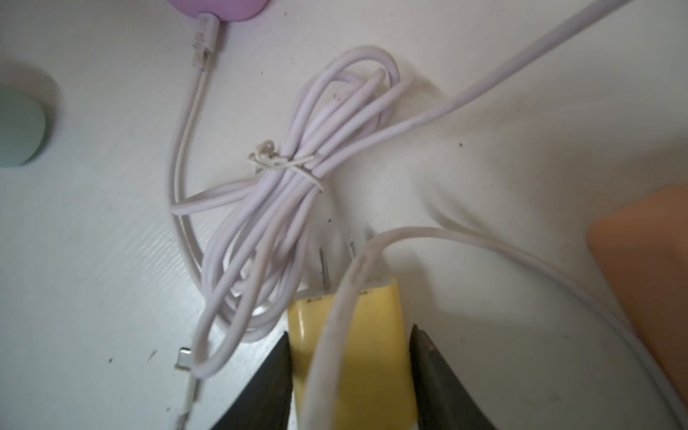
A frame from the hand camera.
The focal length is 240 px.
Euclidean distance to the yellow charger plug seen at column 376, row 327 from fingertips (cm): 2.1
